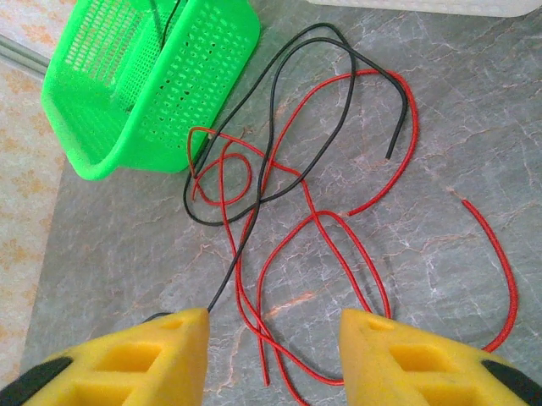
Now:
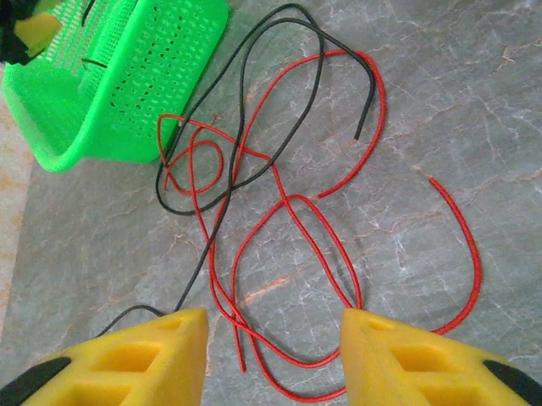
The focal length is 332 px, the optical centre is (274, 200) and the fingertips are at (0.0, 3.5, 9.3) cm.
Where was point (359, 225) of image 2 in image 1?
[389, 243]
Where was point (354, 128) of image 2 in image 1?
[385, 147]
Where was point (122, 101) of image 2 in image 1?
[156, 113]
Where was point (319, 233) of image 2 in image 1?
[348, 250]
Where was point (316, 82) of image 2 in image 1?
[347, 100]
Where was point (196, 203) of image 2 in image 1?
[224, 214]
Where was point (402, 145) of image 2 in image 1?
[435, 166]
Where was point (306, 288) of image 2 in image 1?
[333, 304]
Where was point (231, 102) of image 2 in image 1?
[261, 117]
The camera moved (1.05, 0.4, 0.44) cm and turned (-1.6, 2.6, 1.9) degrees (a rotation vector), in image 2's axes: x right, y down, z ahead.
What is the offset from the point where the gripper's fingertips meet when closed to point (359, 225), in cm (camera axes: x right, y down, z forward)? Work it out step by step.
In image 1: (389, 243)
Lens distortion: small
Corrected for the turn = (389, 243) rotated by (1.6, -2.6, -1.9) degrees = (373, 230)
Parallax in x = 373 - 359 = 14 px
Pixels from centre = 373 - 274 = 99 px
Depth = (focal length * move right - pixels from centre * move ahead) / parallax = (332 * 1.05 - 99 * 0.44) / 14 = (348.6 - 43.56) / 14 = 305.04 / 14 = 21.8 cm
Right of the camera = (x - centre x) * depth / focal length = (359 - 274) * 21.8 / 332 = 5.6 cm
Down from the camera = (y - centre y) * depth / focal length = (225 - 200) * 21.8 / 332 = 1.6 cm
From the fingertips = (right, down, depth) - fingertips = (5.6, 1.6, 21.8) - (0.0, 3.5, 9.3) = (5.6, -1.9, 12.5) cm
Would the fingertips close on that exact spot? no
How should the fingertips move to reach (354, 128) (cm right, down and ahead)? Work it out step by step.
In image 1: (385, 147)
Lens distortion: small
Corrected for the turn = (385, 147) rotated by (1.6, -2.6, -1.9) degrees = (367, 135)
Parallax in x = 367 - 354 = 13 px
Pixels from centre = 367 - 274 = 93 px
Depth = (focal length * move right - pixels from centre * move ahead) / parallax = (332 * 1.05 - 93 * 0.44) / 13 = (348.6 - 40.92) / 13 = 307.68 / 13 = 23.7 cm
Right of the camera = (x - centre x) * depth / focal length = (354 - 274) * 23.7 / 332 = 5.7 cm
Down from the camera = (y - centre y) * depth / focal length = (128 - 200) * 23.7 / 332 = -5.1 cm
From the fingertips = (right, down, depth) - fingertips = (5.7, -5.1, 23.7) - (0.0, 3.5, 9.3) = (5.7, -8.6, 14.4) cm
Would the fingertips close on that exact spot? no
